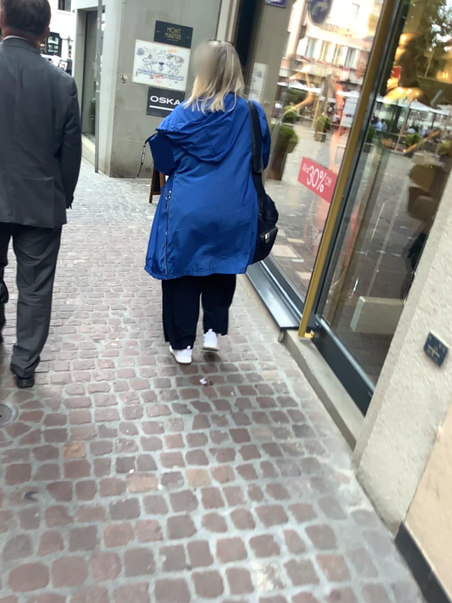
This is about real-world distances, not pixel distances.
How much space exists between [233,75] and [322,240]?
1.07 meters

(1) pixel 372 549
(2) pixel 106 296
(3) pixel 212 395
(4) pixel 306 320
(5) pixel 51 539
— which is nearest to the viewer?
(5) pixel 51 539

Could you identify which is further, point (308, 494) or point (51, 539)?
point (308, 494)

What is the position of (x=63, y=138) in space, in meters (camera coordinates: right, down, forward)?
(-0.67, -0.64, 2.06)

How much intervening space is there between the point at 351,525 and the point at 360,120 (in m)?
1.92

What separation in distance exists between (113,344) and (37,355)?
45 centimetres

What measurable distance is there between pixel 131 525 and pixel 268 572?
1.55 feet

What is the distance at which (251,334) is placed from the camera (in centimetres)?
319

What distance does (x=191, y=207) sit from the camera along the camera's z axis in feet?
7.46

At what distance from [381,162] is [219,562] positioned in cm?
206

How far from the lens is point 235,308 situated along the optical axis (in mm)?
3580

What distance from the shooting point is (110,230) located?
4848 millimetres

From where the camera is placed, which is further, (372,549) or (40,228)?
(40,228)

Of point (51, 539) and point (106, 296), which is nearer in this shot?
point (51, 539)

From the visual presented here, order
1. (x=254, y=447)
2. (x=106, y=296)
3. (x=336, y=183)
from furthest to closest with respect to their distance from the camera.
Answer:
(x=106, y=296) > (x=336, y=183) > (x=254, y=447)

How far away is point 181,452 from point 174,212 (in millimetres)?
1065

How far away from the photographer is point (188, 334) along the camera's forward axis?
277cm

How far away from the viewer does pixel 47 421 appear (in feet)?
7.02

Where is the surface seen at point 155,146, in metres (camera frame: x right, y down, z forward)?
(-0.33, -0.70, 2.34)

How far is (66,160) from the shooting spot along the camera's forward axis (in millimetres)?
2100

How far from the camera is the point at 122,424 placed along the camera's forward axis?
2.19m

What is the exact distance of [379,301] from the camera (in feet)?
10.3

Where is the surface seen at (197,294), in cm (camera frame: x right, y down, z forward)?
(-14, 0, 262)
